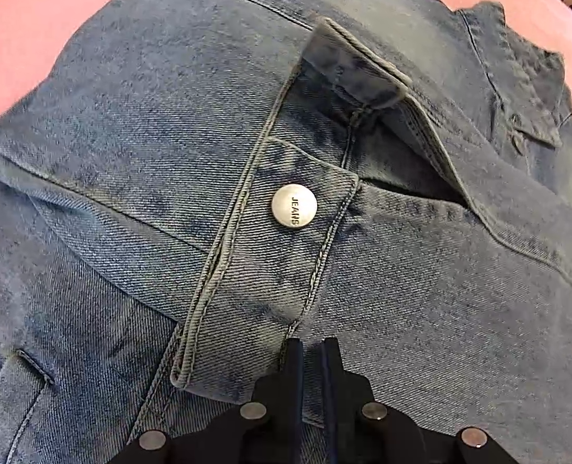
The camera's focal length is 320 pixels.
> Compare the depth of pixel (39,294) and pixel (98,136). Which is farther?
pixel (98,136)
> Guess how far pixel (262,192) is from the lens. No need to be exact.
around 125 mm
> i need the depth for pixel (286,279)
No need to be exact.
around 117 mm
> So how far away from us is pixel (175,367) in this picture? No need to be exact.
around 100 mm
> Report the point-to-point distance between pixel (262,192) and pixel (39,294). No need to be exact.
around 97 mm
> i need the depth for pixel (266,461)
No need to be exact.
around 59 mm
